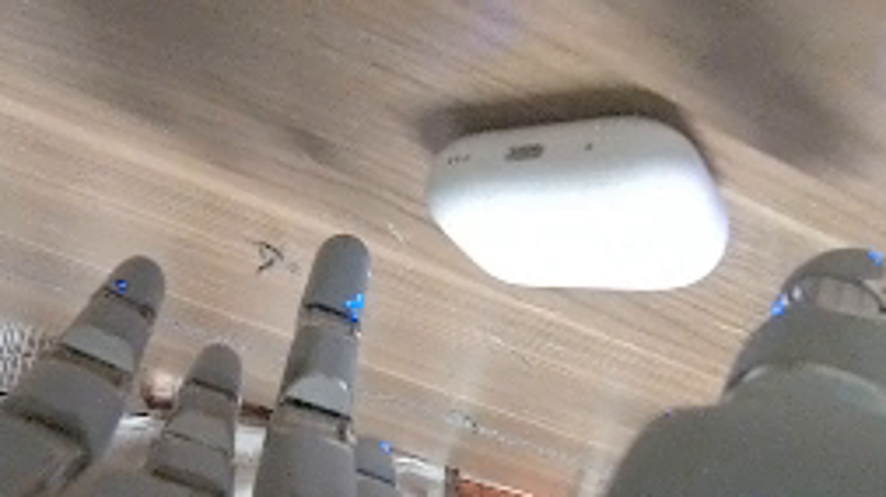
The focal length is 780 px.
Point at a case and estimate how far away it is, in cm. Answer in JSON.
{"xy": [576, 204], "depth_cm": 15.1}
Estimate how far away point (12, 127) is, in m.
0.25
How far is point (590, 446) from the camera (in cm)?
48.1
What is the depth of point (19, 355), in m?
0.72
